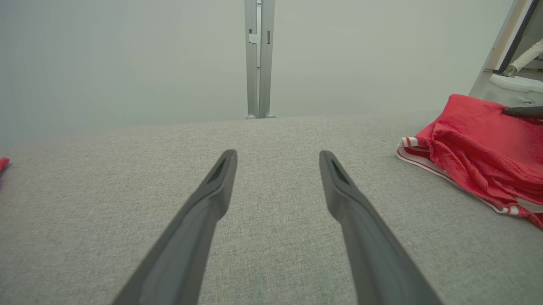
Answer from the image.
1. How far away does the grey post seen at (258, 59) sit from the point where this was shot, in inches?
25.1in
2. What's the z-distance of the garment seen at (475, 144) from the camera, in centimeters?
23.5cm
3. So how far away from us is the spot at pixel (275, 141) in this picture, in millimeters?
318mm
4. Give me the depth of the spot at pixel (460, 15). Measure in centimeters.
69.6cm
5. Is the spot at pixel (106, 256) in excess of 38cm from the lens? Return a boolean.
false
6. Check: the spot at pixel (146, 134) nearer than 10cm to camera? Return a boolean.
false
